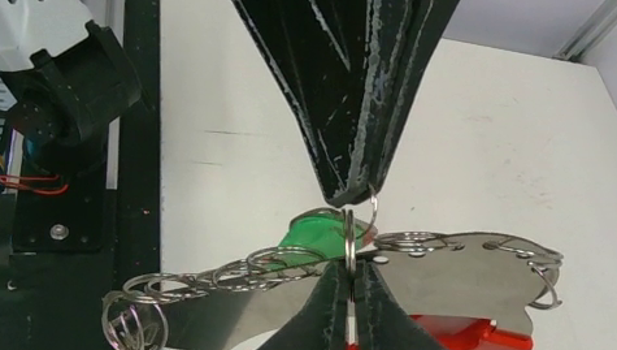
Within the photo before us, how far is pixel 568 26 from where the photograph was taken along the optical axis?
92.6 centimetres

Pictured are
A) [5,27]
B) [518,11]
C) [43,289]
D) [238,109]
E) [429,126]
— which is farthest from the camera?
[518,11]

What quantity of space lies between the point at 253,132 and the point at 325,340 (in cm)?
54.0

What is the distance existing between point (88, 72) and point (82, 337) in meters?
0.21

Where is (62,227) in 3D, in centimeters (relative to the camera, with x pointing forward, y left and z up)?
(49.2, 20.7, -4.5)

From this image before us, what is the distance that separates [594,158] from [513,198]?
0.20 meters

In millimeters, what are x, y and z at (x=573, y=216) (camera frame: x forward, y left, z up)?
(710, -350, -55)

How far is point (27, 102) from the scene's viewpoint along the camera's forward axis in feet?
1.41

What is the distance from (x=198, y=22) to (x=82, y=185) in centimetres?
26.2

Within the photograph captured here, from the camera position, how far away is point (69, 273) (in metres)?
0.48

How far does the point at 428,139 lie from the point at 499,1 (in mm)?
318

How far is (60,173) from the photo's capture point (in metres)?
0.51

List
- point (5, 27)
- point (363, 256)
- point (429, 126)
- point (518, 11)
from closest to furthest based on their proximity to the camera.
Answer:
1. point (363, 256)
2. point (5, 27)
3. point (429, 126)
4. point (518, 11)

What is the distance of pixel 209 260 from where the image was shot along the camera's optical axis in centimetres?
52.5

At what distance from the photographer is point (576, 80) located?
885mm

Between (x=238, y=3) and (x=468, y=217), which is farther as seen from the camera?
(x=468, y=217)

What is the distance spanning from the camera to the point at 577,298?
0.64m

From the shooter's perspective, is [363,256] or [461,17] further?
[461,17]

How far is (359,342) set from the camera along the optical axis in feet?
0.30

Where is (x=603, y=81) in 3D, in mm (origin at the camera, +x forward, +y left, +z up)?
(910, -496, 158)

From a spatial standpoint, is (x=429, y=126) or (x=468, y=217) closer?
(x=468, y=217)

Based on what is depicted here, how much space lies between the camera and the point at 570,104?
84.3cm

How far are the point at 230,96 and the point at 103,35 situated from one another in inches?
7.91
